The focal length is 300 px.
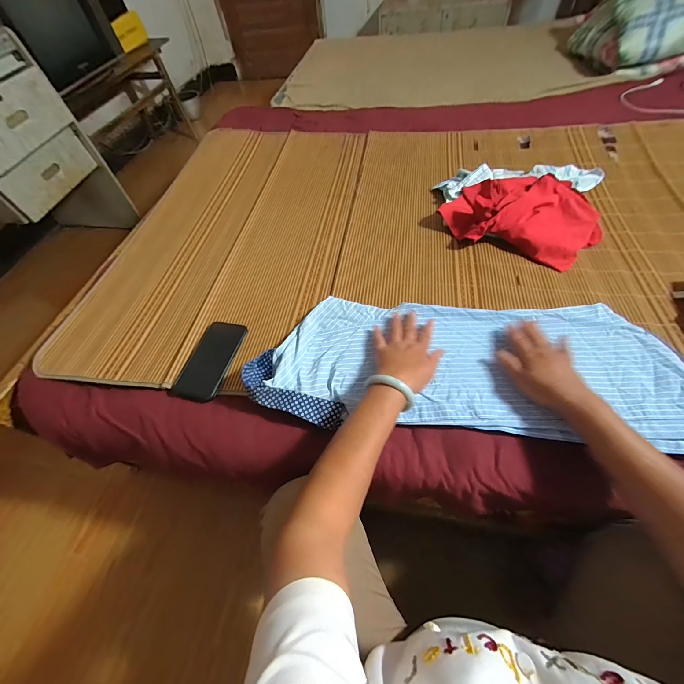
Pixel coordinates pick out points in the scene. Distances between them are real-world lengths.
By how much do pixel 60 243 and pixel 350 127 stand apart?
4.719ft

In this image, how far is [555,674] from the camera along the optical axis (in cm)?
24.1

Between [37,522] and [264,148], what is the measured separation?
1278 millimetres

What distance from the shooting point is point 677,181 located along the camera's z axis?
742 mm

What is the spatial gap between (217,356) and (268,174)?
2.041 ft

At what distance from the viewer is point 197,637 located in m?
0.70

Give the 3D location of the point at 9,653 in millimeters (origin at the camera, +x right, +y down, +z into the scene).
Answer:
(-774, 724, 695)

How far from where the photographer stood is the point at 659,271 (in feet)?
2.00

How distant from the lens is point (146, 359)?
56.3 centimetres

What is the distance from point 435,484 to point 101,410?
0.57 m

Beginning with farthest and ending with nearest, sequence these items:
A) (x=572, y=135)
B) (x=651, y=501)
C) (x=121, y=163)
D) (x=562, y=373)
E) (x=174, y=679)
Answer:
(x=121, y=163)
(x=572, y=135)
(x=174, y=679)
(x=562, y=373)
(x=651, y=501)

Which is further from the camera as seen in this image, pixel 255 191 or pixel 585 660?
pixel 255 191

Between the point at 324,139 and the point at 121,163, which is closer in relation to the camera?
the point at 324,139

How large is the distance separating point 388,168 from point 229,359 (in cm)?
75.9

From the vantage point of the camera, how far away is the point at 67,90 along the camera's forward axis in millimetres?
1388

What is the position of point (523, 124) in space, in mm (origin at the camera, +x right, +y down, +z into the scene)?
(718, -862, 1185)

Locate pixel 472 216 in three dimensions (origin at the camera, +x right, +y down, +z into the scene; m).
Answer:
(0.295, -0.284, 0.675)

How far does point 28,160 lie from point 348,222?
1.15m

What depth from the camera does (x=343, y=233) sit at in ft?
2.44

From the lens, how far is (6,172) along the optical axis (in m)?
0.96

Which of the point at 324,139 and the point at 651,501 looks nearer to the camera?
the point at 651,501

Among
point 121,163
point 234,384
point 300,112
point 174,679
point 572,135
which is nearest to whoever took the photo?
point 234,384

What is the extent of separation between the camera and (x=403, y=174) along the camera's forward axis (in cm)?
90.0
